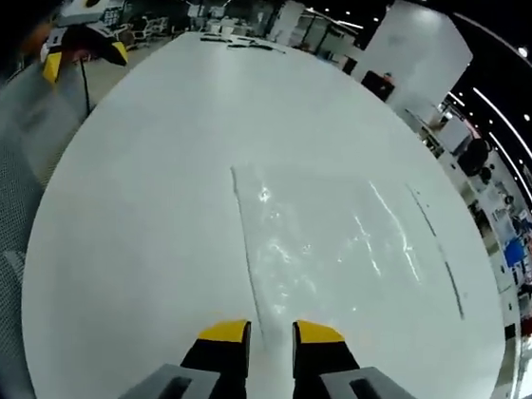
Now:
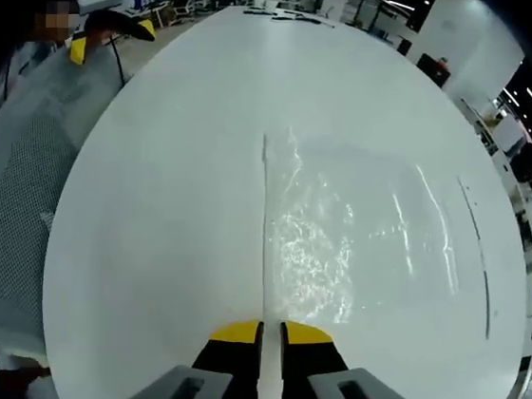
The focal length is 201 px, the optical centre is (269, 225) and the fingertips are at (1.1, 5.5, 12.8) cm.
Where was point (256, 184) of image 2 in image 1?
[231, 215]
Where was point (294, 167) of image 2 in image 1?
[264, 196]
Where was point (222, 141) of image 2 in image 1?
[193, 173]
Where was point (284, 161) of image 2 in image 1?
[254, 192]
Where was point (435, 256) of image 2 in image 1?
[397, 256]
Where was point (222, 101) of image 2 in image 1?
[187, 132]
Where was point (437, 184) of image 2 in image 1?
[389, 194]
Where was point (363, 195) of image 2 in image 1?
[325, 212]
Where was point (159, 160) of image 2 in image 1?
[132, 191]
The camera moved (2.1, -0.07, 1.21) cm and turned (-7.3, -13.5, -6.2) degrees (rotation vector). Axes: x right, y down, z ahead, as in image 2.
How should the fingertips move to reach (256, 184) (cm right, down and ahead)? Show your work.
In image 1: (231, 215)
Lens distortion: small
With the camera's turn undone = (231, 215) rotated by (7.3, 13.5, 6.2) degrees = (281, 188)
Disparity in x = 281 − 256 = 25 px
Pixels from centre = 281 − 269 = 12 px
Depth = (focal length × move right − pixels from centre × move ahead) ÷ disparity = (201 × 2.1 − 12 × 1.21) ÷ 25 = (422.1 − 14.52) ÷ 25 = 407.58 ÷ 25 = 16.3 cm
Right of the camera = (x − centre x) × depth ÷ focal length = (256 − 269) × 16.3 ÷ 201 = -1.1 cm
Down from the camera = (y − centre y) × depth ÷ focal length = (184 − 225) × 16.3 ÷ 201 = -3.3 cm
From the fingertips = (right, down, depth) − fingertips = (-1.1, -3.3, 16.3) − (1.1, 5.5, 12.8) = (-2.2, -8.8, 3.5) cm
Is that point where the fingertips would close? no
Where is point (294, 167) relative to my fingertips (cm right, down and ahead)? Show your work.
In image 1: (264, 196)
Lens distortion: too large to triangulate
Estimated depth ≈ 17.3 cm
Right of the camera ≈ 2.2 cm
Down from the camera ≈ -5.2 cm
From the fingertips = (right, down, depth) − fingertips = (2.2, -5.2, 17.3) − (1.1, 5.5, 12.8) = (1.1, -10.7, 4.5) cm
Is that point where the fingertips would close? no
